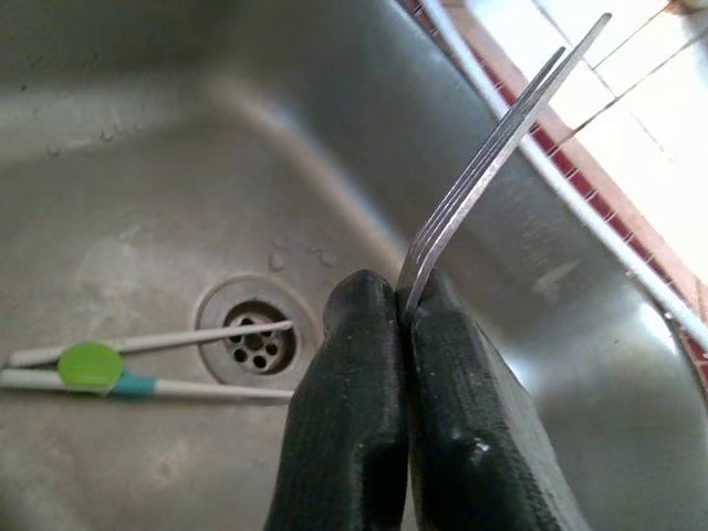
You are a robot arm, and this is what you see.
Query: How far into the scene is the drain at (258, 337), counting from the camera?
Result: 28.8 cm
Query: Could you estimate how far the green joiner at (94, 368) is from the camera?
Result: 22.6 cm
Query: Which has the lower depth value, the point at (212, 480) or the point at (639, 201)?
Result: the point at (212, 480)
